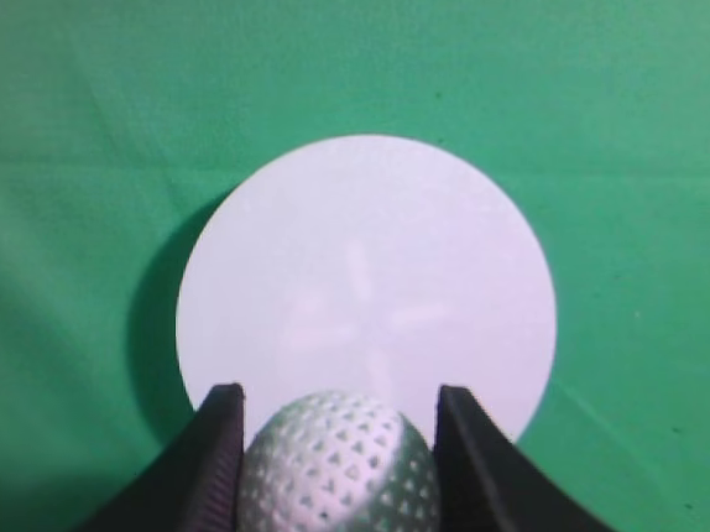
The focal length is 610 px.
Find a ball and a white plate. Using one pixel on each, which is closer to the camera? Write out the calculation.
Ball: pixel (337, 501), depth: about 9.6 cm
White plate: pixel (365, 260), depth: about 18.9 cm
Compare the depths: 9.6 < 18.9
Answer: ball
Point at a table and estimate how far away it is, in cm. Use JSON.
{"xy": [38, 149], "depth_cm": 20.2}
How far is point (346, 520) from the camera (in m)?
0.095
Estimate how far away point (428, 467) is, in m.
0.106
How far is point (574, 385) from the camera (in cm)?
19.2
